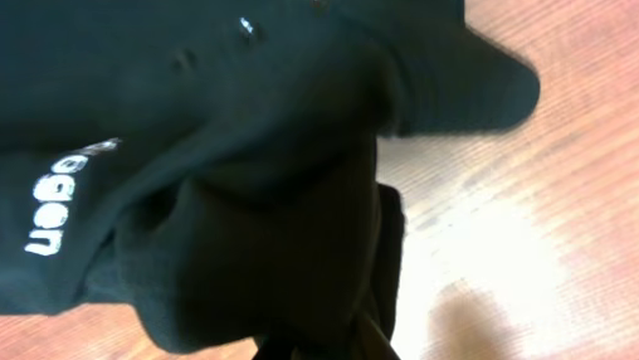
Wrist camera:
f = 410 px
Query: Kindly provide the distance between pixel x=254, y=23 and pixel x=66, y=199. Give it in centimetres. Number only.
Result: 15.3
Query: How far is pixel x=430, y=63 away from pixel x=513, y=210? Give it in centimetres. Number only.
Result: 11.6
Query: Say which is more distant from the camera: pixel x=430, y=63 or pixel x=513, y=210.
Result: pixel x=513, y=210
